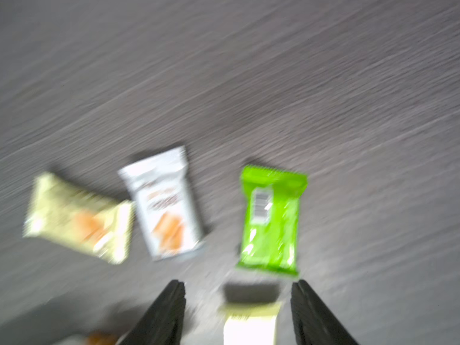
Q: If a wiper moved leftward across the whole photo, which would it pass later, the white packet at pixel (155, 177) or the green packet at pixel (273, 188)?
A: the white packet
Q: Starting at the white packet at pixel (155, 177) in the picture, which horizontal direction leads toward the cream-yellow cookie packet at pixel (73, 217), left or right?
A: left
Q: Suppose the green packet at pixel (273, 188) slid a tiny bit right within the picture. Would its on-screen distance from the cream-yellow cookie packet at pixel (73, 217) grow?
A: yes
